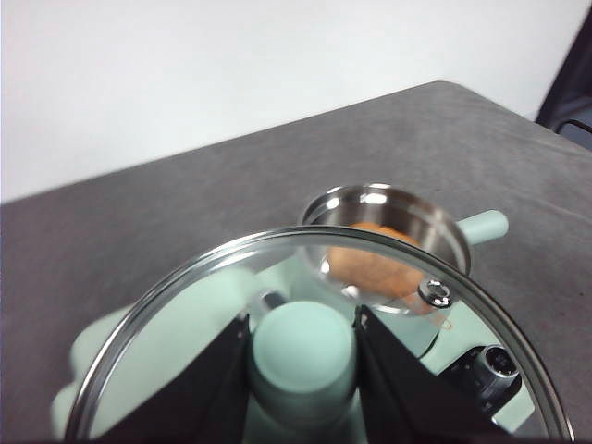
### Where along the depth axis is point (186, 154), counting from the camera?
68.0 centimetres

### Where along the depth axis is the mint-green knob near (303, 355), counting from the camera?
10.6 centimetres

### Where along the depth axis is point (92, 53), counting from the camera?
52.0 centimetres

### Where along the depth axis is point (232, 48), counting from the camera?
62.9 centimetres

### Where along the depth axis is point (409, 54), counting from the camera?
87.5 centimetres

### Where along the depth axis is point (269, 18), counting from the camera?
63.7 centimetres

